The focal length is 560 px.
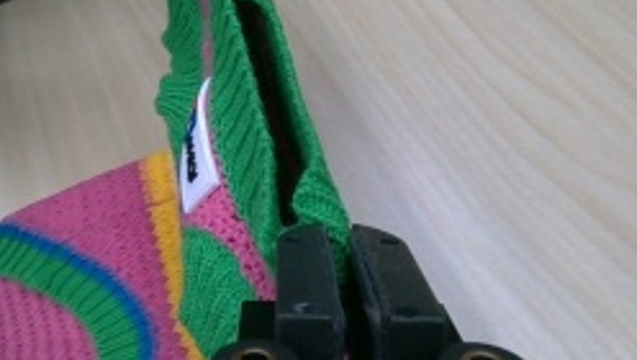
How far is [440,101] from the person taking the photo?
10.55 inches

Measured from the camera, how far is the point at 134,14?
12.48 inches

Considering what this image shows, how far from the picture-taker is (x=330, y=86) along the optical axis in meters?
0.277

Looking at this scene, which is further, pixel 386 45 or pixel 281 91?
pixel 386 45

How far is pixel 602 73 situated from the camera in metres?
0.271

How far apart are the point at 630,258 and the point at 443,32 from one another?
139 mm

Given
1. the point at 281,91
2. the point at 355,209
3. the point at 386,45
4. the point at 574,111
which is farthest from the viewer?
the point at 386,45

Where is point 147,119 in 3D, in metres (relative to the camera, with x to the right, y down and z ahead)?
(-0.084, -0.030, 0.273)

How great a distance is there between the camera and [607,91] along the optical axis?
0.870ft

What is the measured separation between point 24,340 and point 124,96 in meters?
0.130

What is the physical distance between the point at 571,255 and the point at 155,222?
167 millimetres

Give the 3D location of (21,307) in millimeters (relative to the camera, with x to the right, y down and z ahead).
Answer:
(-122, 52, 218)

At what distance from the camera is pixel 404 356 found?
0.222ft

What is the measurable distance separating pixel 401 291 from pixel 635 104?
231 mm

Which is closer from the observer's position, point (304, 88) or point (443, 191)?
point (443, 191)

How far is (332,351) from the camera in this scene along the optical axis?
0.222ft

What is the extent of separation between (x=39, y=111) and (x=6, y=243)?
8.0cm

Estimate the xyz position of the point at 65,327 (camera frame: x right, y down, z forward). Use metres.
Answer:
(-0.101, 0.059, 0.211)

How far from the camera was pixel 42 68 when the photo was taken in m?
0.299

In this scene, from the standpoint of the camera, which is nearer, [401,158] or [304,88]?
[401,158]

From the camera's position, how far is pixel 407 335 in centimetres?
6.7

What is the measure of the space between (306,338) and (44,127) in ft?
0.829

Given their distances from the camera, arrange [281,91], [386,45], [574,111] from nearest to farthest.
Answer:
[281,91], [574,111], [386,45]
